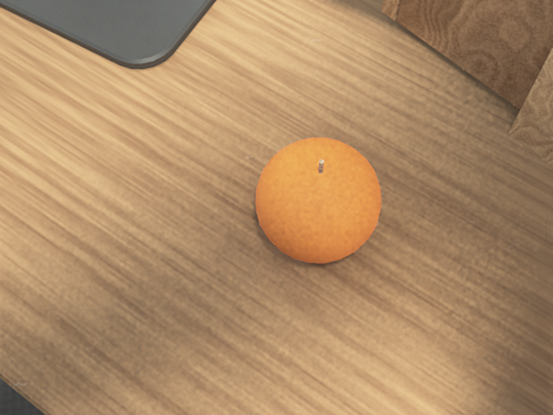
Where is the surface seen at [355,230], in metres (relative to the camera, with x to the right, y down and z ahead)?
(0.040, 0.012, 0.364)

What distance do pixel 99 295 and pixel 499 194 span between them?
0.24 metres

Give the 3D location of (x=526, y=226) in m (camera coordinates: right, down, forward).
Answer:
(0.146, 0.011, 0.415)

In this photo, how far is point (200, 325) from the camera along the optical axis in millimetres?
390

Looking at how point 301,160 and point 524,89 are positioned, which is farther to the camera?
point 524,89

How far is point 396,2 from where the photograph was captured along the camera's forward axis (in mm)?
458

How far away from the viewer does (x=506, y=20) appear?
40.0 centimetres

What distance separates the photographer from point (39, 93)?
1.512 ft

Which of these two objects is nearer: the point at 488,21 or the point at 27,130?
the point at 488,21

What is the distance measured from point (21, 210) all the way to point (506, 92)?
0.30 meters

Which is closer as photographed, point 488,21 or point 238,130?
point 488,21

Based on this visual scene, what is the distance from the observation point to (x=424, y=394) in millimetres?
372

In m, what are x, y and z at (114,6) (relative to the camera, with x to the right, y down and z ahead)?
(-0.109, -0.136, 0.480)

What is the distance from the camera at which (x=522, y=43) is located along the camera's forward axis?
40.3 centimetres

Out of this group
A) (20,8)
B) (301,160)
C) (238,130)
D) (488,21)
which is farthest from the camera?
(20,8)

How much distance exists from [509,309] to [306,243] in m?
0.12

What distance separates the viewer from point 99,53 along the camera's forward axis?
46.9 centimetres

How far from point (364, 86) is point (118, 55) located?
160 millimetres

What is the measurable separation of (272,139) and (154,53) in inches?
3.86

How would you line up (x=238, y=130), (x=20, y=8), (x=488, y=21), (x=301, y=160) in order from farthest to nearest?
(x=20, y=8) → (x=238, y=130) → (x=488, y=21) → (x=301, y=160)

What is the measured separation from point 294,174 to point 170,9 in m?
0.18

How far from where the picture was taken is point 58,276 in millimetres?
404

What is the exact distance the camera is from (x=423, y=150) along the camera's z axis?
439mm
